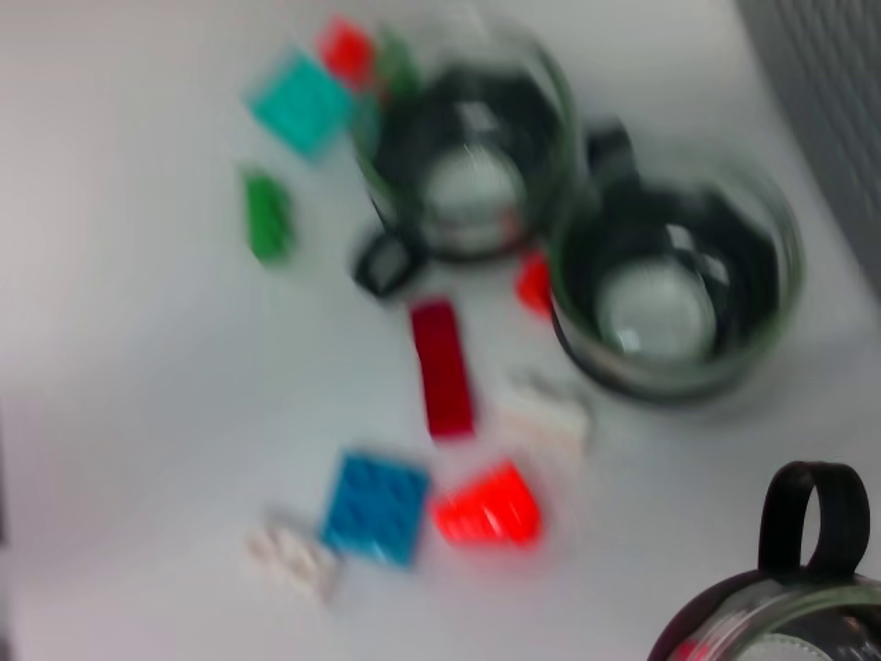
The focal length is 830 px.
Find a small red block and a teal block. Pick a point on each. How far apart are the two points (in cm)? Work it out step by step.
Small red block: pixel (344, 44), depth ≈ 33.8 cm
Teal block: pixel (304, 106), depth ≈ 32.6 cm
Difference across the image ≈ 3.1 cm
Depth difference = 33.8 - 32.6 = 1.2 cm
Total distance = sqrt(difference across the image^2 + depth difference^2) = sqrt(3.1^2 + 1.2^2) = 3.3 cm
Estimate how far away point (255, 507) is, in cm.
28.7
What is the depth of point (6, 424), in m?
0.31
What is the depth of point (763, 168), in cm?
30.5
